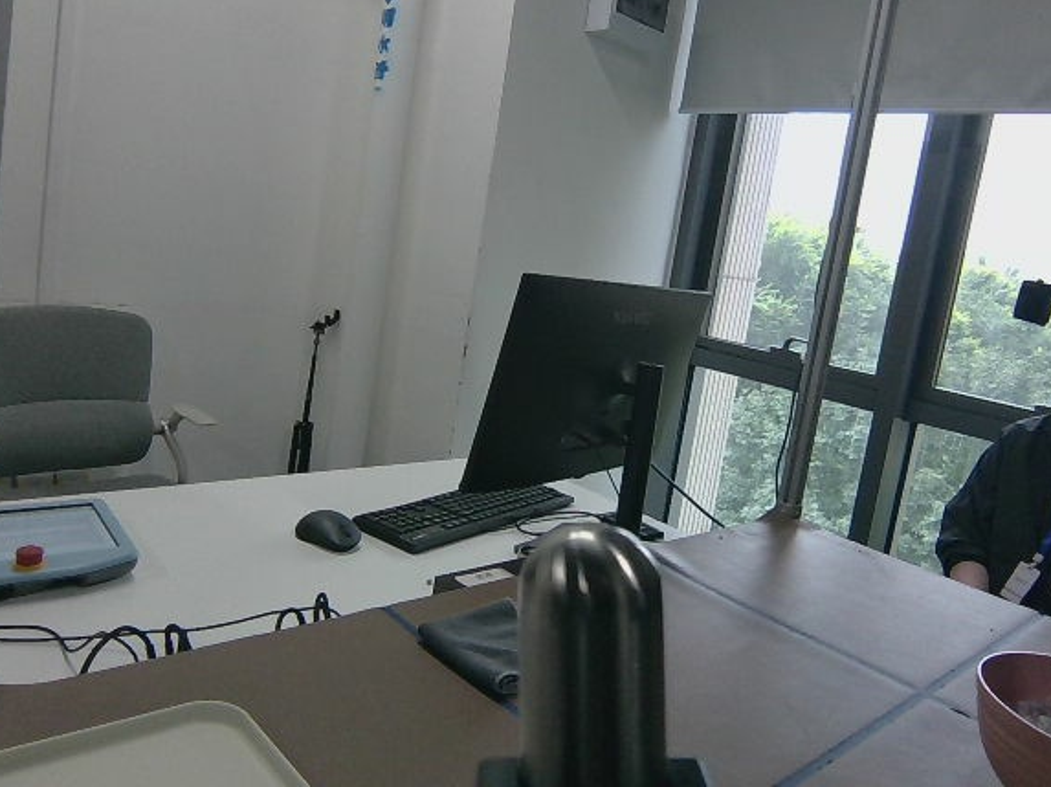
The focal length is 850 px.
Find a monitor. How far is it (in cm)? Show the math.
Position in the image: (595, 354)
Edge pixels: (562, 477), (613, 284)
Apparent size = √((613 - 562)² + (477 - 284)²) = 200 px
Actual size ≈ 30.9 cm
Distance = focal length · actual size / apparent size = 850 · 30.9 / 200 = 131.3 cm
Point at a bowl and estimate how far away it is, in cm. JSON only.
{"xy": [1042, 705], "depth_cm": 75.2}
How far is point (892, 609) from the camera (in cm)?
107.8
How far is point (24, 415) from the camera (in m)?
2.154
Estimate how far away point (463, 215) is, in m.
2.531
